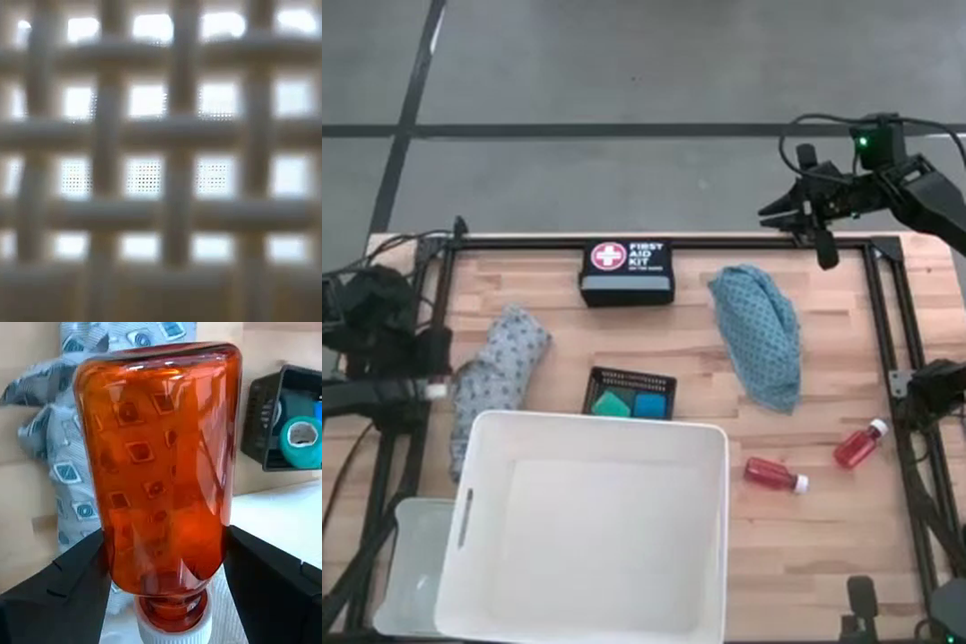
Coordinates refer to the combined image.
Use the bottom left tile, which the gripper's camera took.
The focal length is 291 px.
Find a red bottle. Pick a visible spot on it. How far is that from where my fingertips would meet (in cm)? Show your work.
Where the fingertips would meet: at (169, 536), depth ≈ 11.0 cm
Red bottle: at (158, 456), depth ≈ 7.6 cm
Forward = object depth - fingertip depth = 7.6 - 11.0 = -3.4 cm
Right of the fingertips ≈ -0.6 cm
Down from the fingertips ≈ -2.7 cm
Distance = sqrt(forward^2 + right^2 + down^2) = sqrt((-3.4)^2 + (-0.6)^2 + (-2.7)^2) = 4.4 cm
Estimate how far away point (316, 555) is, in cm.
24.3
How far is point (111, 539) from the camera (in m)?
0.088
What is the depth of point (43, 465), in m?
0.267
